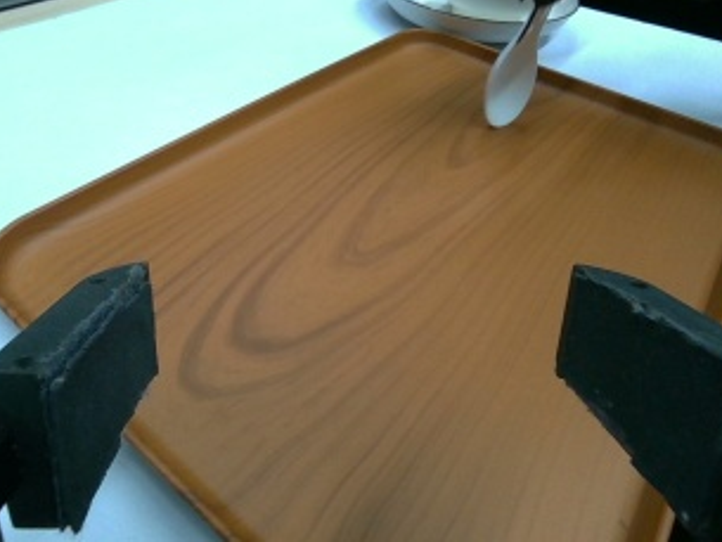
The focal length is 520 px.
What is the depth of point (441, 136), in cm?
32.9
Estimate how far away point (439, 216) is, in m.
0.274
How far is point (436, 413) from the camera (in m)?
0.194
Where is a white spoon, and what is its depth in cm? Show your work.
Location: (517, 65)
Edges: (499, 125), (525, 22)
Apparent span = sqrt((525 - 499)^2 + (125 - 22)^2) = 106 px
True span: about 6.2 cm
Depth = focal length * true span / apparent span = 520 * 6.2 / 106 = 30.4 cm
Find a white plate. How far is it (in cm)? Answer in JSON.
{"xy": [443, 17], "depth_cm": 42.1}
